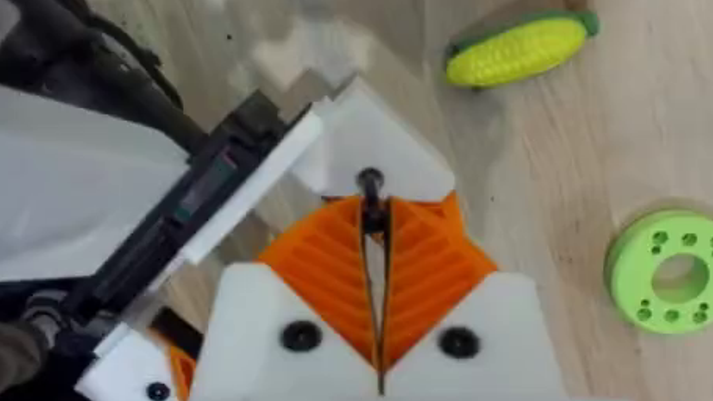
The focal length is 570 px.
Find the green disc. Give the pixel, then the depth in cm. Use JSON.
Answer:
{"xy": [674, 268], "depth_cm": 40.5}

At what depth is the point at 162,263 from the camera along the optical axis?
219mm

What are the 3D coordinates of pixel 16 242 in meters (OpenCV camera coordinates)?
(-0.097, 0.012, 0.166)

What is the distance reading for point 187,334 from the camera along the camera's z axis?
0.839ft

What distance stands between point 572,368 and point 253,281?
1.171 ft

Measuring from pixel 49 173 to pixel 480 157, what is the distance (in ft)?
0.95

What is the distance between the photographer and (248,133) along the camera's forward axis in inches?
7.78

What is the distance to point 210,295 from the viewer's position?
0.43 meters

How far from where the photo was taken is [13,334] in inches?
50.74

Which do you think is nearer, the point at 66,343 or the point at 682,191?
the point at 682,191

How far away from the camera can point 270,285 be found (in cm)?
15.2

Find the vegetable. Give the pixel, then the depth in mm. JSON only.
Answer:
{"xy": [519, 49], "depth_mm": 337}

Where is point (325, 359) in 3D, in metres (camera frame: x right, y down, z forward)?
(-0.007, 0.035, 0.128)

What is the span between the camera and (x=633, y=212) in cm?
39.6

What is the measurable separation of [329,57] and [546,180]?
169 millimetres

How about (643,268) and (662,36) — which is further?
(643,268)

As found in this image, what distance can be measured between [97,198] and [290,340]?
8.4cm

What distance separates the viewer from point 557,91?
374mm

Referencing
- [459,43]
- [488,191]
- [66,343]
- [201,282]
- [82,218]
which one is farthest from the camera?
[66,343]

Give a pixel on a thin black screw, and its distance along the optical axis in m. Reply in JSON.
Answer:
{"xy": [370, 182], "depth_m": 0.205}
